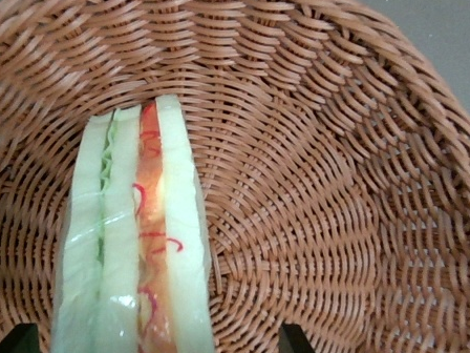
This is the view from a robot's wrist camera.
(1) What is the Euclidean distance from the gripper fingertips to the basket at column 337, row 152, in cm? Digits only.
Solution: 13.3
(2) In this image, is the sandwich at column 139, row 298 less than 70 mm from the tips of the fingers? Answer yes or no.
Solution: yes
